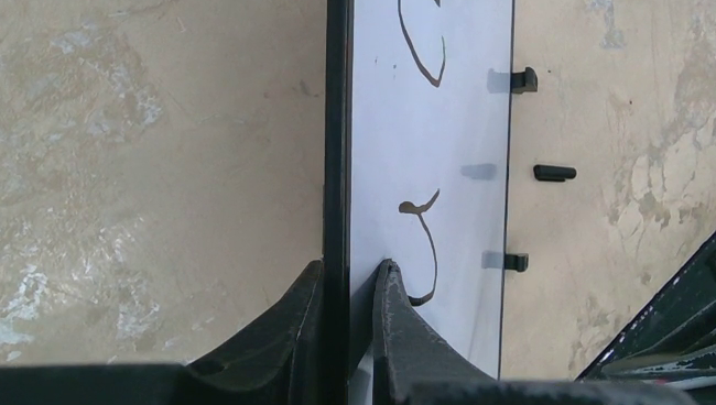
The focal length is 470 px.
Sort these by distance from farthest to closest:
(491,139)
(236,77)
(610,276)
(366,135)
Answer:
(610,276) > (236,77) > (491,139) > (366,135)

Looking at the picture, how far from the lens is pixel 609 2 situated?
42.8 centimetres

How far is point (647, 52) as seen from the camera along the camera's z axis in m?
0.447

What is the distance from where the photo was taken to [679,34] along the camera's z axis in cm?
45.9

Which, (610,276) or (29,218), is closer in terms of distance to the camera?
(29,218)

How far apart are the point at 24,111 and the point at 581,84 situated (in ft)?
1.421

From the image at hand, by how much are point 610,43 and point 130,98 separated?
413 mm

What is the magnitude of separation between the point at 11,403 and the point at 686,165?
578 millimetres

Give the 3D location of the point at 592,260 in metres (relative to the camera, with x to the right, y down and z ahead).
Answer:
(0.225, 0.056, 0.445)

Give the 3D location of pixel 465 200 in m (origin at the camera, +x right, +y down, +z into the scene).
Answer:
(0.054, -0.001, 0.237)

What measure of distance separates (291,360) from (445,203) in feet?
0.457

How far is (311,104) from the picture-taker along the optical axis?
34.9 centimetres

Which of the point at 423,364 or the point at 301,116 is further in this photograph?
the point at 301,116

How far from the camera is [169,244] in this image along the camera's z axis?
326mm

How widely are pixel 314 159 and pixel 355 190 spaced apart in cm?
23.0

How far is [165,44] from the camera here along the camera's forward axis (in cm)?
31.6

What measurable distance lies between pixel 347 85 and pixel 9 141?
0.271m

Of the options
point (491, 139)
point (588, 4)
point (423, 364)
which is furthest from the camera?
point (588, 4)

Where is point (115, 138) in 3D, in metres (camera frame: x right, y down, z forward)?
(-0.157, -0.042, 0.311)

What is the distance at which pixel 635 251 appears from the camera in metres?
0.463

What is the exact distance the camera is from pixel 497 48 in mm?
286

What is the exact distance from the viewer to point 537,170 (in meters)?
0.413

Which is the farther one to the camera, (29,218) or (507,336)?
(507,336)
